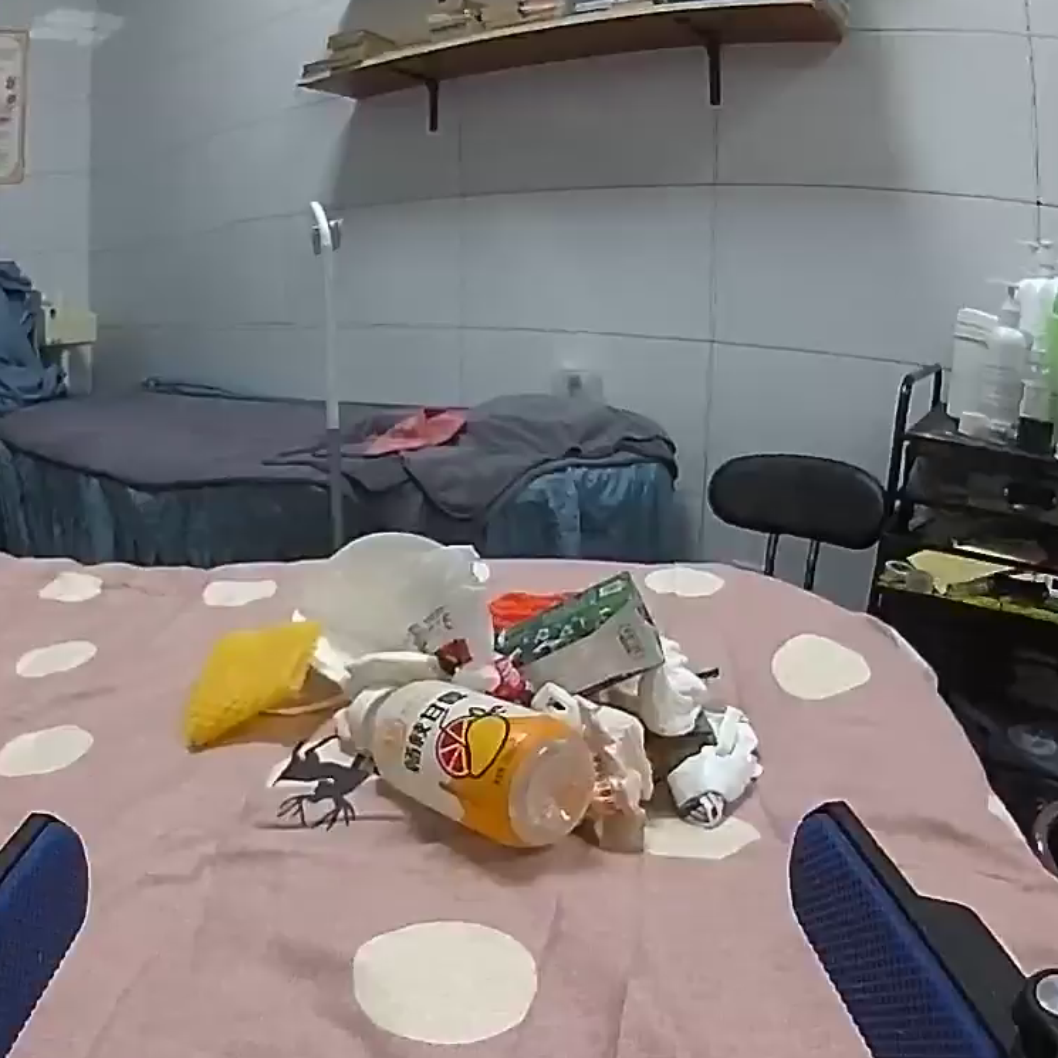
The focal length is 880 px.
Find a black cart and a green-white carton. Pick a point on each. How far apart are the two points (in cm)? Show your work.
Black cart: pixel (1024, 526), depth ≈ 86.1 cm
Green-white carton: pixel (582, 634), depth ≈ 47.0 cm
Difference in the image plane ≈ 61.1 cm
Depth difference = 86.1 - 47.0 = 39.1 cm
Total distance = √(difference in the image plane² + depth difference²) = √(61.1² + 39.1²) = 72.5 cm
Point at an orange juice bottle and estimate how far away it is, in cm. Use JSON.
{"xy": [482, 760], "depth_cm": 36.6}
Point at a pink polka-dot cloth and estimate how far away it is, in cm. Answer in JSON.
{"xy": [297, 1037], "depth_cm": 27.3}
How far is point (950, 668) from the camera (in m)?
0.950
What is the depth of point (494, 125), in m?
1.705
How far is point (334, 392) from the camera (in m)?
1.008
